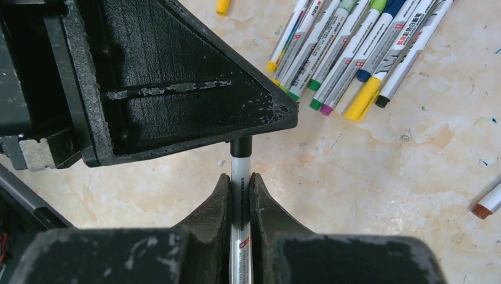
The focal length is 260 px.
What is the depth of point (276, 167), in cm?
24.8
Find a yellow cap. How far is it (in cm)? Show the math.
Position in the image: (364, 100)
Edges: (350, 119), (378, 79)
Size in pixels = √((378 − 350)² + (119 − 79)²) = 49 px
True size ≈ 4.1 cm
Depth = focal length × true size / size in pixels = 260 × 4.1 / 49 = 21.8 cm
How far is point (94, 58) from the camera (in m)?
0.08
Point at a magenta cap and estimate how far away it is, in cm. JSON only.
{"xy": [326, 110], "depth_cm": 23.0}
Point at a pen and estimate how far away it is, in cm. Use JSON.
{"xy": [415, 47], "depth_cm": 21.0}
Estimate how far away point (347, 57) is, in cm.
22.6
